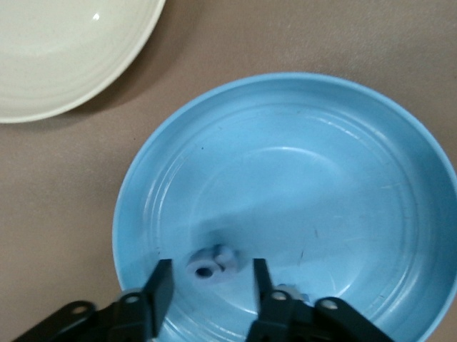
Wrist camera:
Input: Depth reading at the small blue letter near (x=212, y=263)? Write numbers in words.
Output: seventeen centimetres
